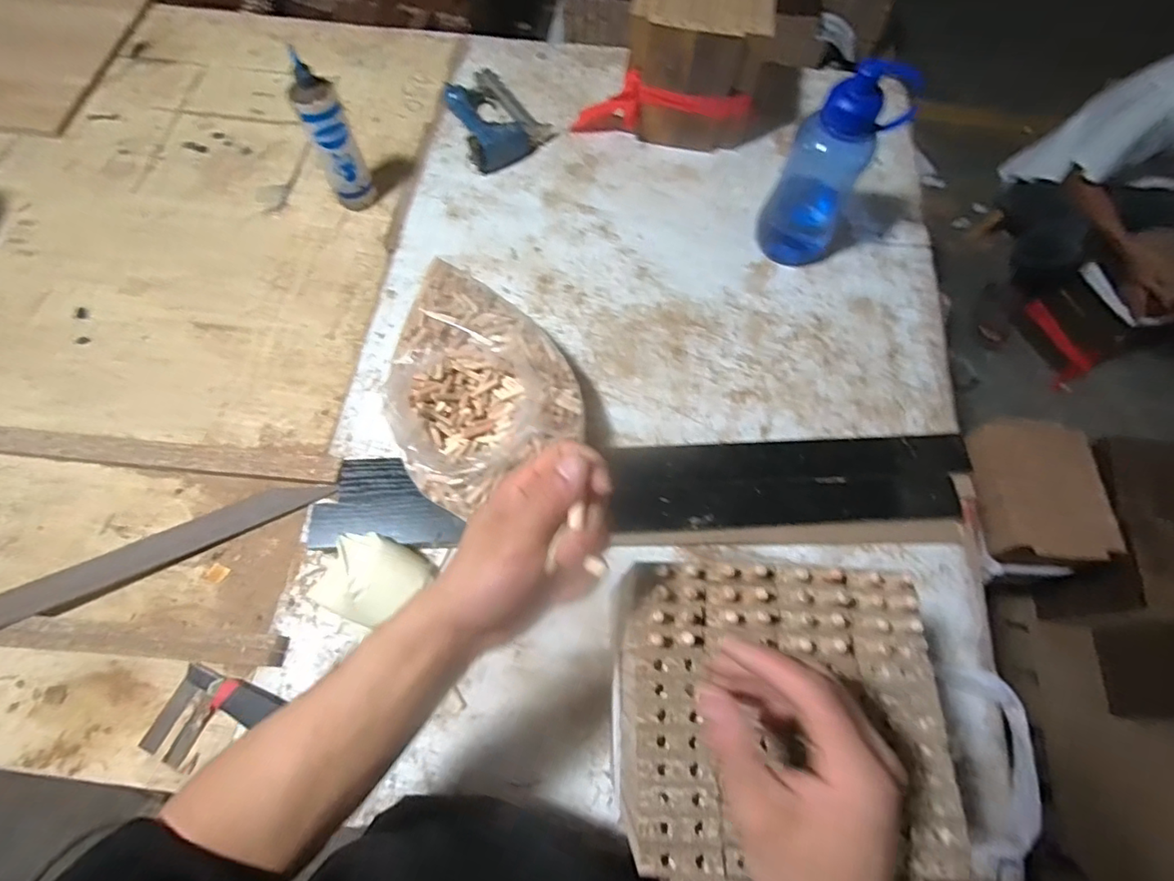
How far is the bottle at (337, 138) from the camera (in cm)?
75.2
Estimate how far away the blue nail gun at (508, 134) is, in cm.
89.4
